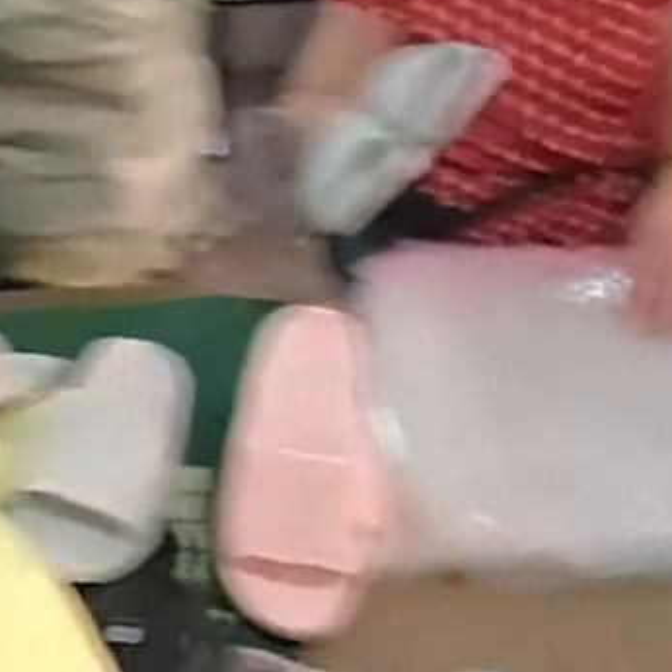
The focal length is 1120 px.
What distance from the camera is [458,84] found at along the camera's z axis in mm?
956

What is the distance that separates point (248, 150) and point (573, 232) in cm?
119.6

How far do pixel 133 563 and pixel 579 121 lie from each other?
0.72m

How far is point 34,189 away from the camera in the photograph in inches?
73.83

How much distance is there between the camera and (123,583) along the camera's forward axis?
79.2cm

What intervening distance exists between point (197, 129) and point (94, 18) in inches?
14.49

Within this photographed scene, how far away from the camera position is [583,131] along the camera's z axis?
122.4cm

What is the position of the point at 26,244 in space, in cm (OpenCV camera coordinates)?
(-53.8, -15.9, 191.7)

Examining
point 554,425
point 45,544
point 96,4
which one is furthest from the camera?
point 96,4

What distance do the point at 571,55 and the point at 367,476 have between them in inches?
20.51

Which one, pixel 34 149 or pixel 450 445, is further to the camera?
pixel 34 149

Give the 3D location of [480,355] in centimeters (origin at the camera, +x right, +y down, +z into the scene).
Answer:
(13.2, 1.8, 104.2)

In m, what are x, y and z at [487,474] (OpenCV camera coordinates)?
(0.138, 0.126, 1.028)

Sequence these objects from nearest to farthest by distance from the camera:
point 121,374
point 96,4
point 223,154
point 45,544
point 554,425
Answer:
point 45,544 → point 121,374 → point 554,425 → point 96,4 → point 223,154

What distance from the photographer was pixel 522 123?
1.20 metres

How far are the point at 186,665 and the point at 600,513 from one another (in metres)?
0.40

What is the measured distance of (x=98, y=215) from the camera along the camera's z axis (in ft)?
6.20

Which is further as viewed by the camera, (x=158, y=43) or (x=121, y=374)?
(x=158, y=43)

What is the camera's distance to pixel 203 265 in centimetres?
209.2

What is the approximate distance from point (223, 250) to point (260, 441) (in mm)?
1361

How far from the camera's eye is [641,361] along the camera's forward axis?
3.144 ft

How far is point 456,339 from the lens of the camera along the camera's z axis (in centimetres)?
105.7

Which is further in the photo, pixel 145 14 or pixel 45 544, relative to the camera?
pixel 145 14
